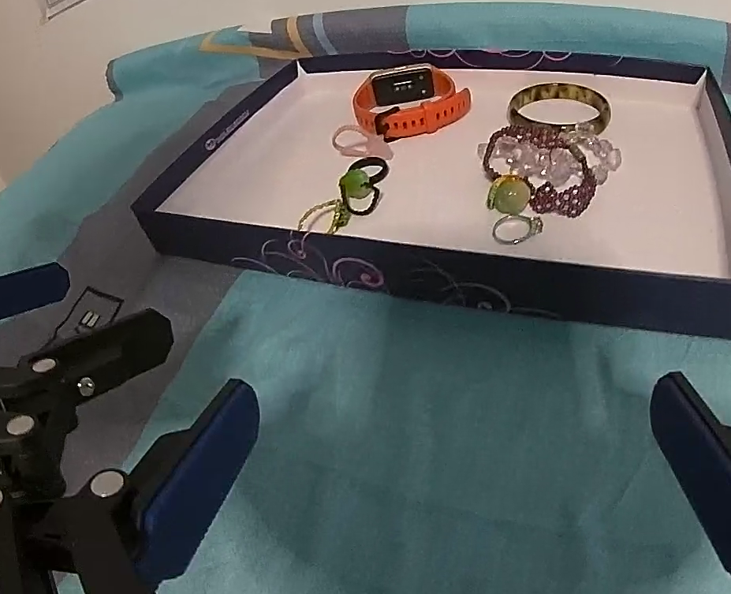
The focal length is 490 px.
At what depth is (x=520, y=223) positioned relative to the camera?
20.6cm

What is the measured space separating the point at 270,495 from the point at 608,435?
0.112 m

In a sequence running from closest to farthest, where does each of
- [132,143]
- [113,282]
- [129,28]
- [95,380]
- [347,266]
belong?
[95,380], [347,266], [113,282], [132,143], [129,28]

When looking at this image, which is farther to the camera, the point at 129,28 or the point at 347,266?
the point at 129,28

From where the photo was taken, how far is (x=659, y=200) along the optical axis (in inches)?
7.62

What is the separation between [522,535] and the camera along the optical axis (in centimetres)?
12.3

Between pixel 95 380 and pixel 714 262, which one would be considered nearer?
pixel 95 380

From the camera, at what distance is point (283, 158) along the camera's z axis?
294 millimetres

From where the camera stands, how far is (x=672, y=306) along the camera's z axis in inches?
5.47

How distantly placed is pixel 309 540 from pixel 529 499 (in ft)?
0.226

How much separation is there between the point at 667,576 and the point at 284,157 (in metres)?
0.289

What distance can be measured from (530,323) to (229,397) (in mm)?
114

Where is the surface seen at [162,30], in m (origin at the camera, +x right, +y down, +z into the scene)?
(-0.261, -0.307, 0.484)

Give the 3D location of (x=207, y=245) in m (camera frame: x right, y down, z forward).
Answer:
(-0.079, -0.024, 0.230)

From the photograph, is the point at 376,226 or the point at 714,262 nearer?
the point at 714,262

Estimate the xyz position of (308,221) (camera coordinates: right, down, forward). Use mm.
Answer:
(-29, -38, 244)

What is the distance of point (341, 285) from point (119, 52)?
57.1 cm

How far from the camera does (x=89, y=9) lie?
0.510 metres

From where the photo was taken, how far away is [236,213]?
26.5cm

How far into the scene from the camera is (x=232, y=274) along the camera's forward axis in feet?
0.763

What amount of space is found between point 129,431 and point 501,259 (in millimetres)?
165

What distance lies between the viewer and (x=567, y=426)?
0.465 feet

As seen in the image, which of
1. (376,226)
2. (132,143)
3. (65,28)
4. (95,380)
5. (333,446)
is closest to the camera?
(95,380)
